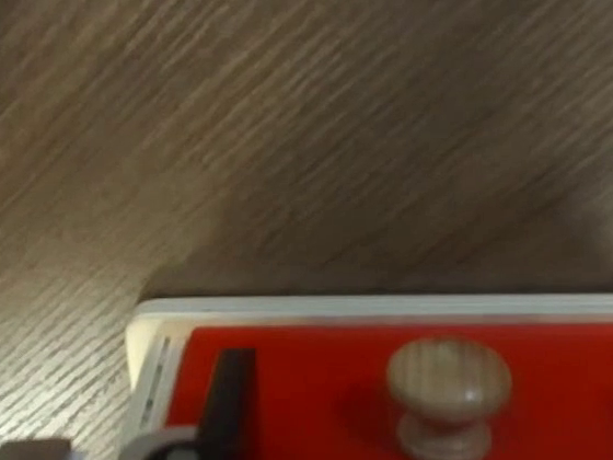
**What depth does the camera see the round wooden knob at? Report lengths in cm.**
14.9 centimetres

**Estimate how far from the lens the spot at [466, 358] is. Report lengths in cm.**
15.4 centimetres

**How far is the spot at [605, 313] from me, looking through this camera? Report lengths in cm.**
20.0 centimetres

